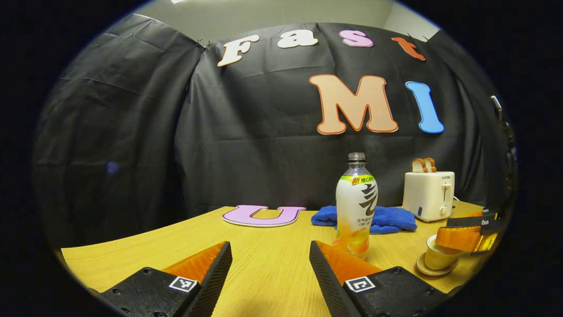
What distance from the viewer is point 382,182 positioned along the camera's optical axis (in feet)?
2.019

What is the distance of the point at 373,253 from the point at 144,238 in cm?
54.5

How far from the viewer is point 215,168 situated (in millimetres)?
770

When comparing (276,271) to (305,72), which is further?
(305,72)

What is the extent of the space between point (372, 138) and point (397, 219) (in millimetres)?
407

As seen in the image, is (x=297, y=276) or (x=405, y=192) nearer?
(x=297, y=276)

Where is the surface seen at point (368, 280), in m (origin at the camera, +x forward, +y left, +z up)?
(0.058, -0.052, -0.076)

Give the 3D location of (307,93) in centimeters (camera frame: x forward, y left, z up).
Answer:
(69.0, -12.1, 33.7)

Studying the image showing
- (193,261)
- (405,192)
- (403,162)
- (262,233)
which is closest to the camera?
(193,261)

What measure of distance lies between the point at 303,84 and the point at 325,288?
799mm

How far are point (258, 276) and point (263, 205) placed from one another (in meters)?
0.553

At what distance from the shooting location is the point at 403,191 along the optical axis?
0.581 m

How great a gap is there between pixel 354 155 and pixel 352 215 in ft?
0.322

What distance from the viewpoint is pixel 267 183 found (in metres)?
0.745

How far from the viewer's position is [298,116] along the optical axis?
27.93 inches

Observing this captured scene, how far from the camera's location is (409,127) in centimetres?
57.4

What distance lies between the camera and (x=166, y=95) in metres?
0.680

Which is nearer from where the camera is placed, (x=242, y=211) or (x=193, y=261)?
(x=193, y=261)

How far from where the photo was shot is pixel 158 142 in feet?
2.082

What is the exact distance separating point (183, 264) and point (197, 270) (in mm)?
14

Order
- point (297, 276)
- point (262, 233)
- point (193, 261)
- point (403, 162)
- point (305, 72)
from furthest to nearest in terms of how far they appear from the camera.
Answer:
point (305, 72), point (403, 162), point (262, 233), point (297, 276), point (193, 261)

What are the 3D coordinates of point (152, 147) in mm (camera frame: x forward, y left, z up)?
(600, 604, 72)

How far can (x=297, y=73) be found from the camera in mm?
712
